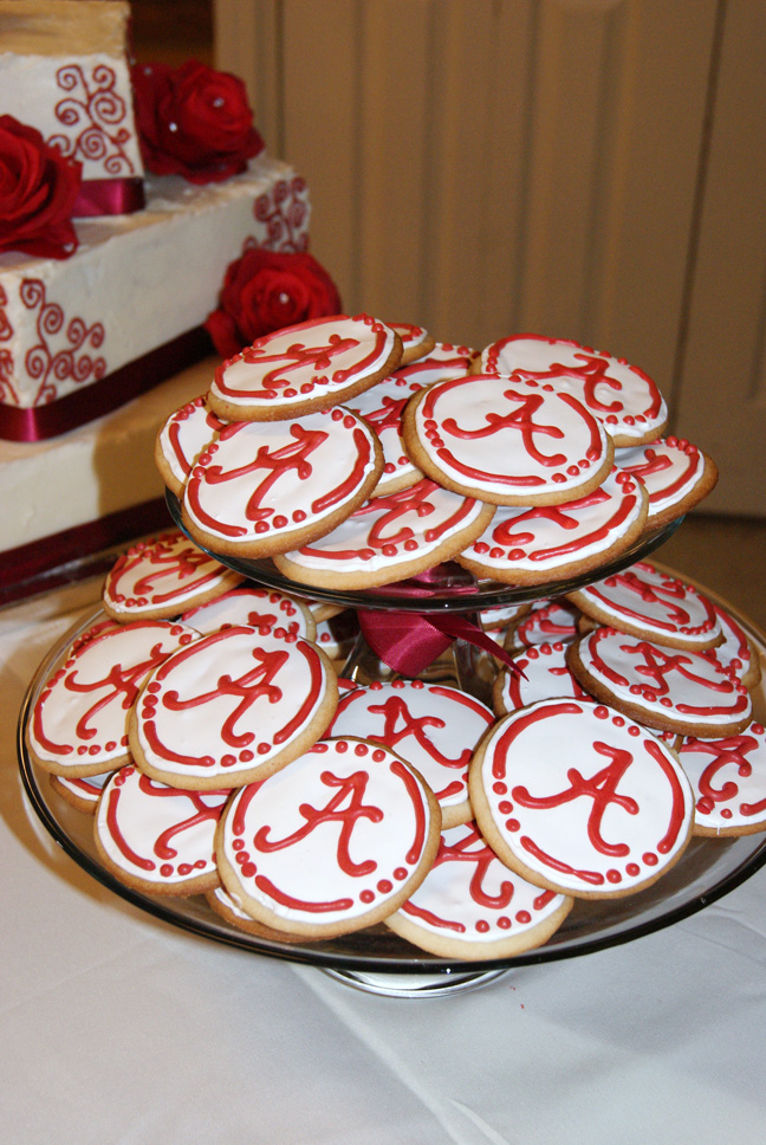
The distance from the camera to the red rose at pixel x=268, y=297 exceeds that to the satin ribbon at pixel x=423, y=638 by twenty-nine centimetres.
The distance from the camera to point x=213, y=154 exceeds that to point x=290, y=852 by thirty-nine centimetres.
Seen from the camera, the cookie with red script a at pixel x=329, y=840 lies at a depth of fifty-one centimetres.
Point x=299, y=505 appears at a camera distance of fifty-two centimetres.
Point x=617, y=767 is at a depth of fifty-three centimetres.
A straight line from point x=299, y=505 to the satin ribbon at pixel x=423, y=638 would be eight centimetres long.
